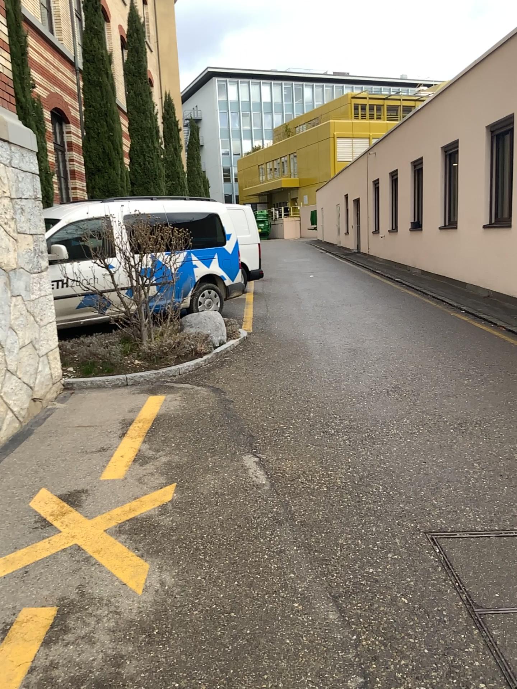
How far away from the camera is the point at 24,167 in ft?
15.0

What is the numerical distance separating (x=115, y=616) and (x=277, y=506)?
3.62 feet

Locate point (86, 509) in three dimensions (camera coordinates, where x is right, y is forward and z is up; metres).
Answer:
(-0.93, 3.11, -0.93)

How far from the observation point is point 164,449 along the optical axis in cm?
390

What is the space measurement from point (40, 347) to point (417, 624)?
369cm

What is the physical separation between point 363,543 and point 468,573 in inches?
18.9

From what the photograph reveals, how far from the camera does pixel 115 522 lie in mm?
2869

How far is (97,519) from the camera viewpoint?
111 inches

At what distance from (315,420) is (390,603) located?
2.10 meters

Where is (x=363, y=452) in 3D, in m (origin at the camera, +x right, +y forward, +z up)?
(0.70, 3.78, -0.76)

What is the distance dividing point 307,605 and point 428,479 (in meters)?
1.38

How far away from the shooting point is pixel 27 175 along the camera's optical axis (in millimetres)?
4602

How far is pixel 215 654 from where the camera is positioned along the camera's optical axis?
2.07 m

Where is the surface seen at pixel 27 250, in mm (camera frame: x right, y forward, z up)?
(-1852, 4602, 697)

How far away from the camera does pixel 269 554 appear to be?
2.66 metres

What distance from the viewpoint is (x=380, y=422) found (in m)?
4.30

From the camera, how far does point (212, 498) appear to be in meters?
3.22

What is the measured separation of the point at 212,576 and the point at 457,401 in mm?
3014
